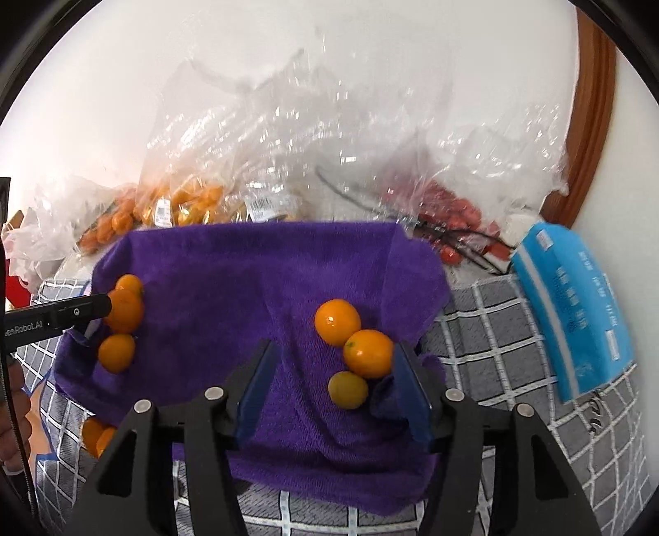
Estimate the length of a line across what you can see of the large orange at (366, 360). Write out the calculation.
True size ≈ 3.1 cm
Opposite edges: (365, 378), (370, 330)
Size in pixels = √((370 − 365)² + (378 − 330)²) = 48 px
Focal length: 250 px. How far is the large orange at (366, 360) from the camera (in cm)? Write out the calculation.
Distance from the camera = focal length × true size / size in pixels = 250 × 3.1 / 48 = 16.1 cm
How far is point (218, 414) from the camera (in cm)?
6.6
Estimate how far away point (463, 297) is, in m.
0.204
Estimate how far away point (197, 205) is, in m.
0.272
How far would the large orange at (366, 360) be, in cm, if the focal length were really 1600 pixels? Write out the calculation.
Distance from the camera = focal length × true size / size in pixels = 1600 × 3.1 / 48 = 103.3 cm
